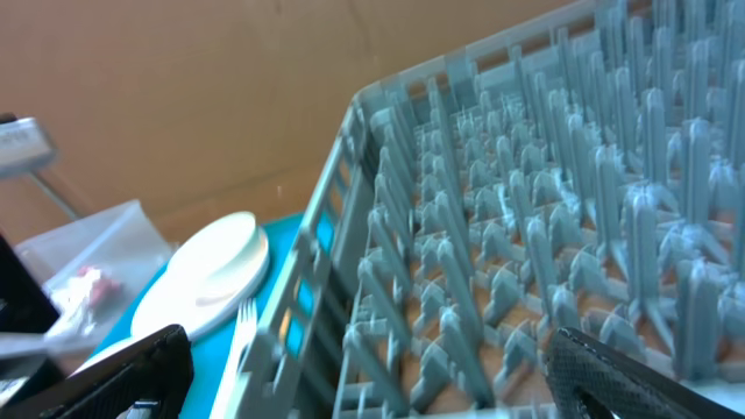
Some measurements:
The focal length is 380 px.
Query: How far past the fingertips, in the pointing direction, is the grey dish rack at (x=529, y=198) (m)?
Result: 0.229 metres.
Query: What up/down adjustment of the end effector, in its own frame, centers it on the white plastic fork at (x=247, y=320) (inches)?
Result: Down by 7.5 inches.
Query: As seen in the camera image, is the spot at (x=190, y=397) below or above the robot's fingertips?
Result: Below.
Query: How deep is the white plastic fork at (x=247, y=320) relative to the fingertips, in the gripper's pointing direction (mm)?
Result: 226 millimetres.
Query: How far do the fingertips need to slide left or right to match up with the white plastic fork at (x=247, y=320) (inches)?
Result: Left by 4.9 inches.
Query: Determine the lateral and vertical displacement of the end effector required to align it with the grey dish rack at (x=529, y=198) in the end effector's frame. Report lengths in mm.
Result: Right by 137 millimetres; down by 57 millimetres.
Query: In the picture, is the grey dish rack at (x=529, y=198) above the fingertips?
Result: Yes.
